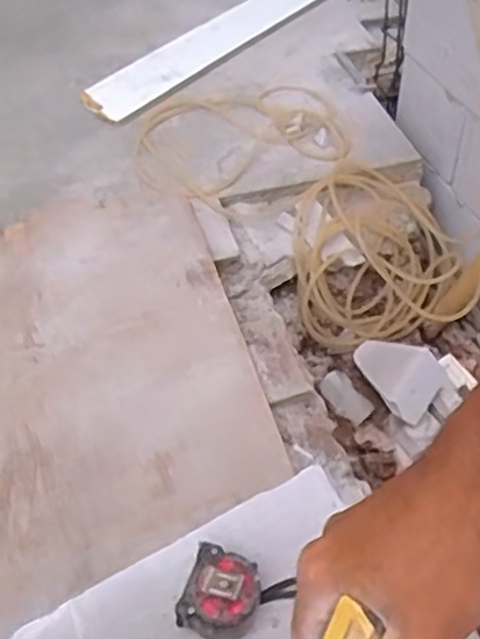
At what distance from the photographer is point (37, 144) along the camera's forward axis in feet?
4.551

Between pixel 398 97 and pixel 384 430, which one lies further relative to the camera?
pixel 398 97

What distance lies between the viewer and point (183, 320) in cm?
113.1

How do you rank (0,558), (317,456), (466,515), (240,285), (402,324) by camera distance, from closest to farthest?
1. (466,515)
2. (0,558)
3. (317,456)
4. (240,285)
5. (402,324)

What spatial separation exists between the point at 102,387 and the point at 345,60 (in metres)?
1.079

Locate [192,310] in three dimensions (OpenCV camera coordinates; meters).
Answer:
(-0.075, -0.019, 1.148)

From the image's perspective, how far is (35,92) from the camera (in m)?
1.512

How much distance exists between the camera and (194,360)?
1068mm

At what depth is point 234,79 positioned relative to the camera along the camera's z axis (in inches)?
62.54

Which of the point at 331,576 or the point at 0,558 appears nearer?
the point at 331,576

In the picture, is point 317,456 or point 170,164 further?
point 170,164

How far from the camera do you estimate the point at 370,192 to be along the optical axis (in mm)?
1414

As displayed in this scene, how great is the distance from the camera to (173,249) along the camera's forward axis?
4.008 ft

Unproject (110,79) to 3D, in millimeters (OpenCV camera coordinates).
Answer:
(-295, -550, 1543)

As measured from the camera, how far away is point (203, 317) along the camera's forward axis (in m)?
1.138

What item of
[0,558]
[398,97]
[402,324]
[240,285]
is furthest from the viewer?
[398,97]

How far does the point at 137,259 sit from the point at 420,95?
830 millimetres

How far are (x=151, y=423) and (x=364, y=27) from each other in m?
1.276

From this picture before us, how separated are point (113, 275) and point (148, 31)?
35.84 inches

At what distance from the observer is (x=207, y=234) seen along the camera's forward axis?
126.2 centimetres

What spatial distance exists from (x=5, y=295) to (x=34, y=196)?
23.6cm

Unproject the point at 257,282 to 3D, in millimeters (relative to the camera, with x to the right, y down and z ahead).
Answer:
(34, -71, 1281)

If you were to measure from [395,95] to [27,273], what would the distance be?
1.020 meters
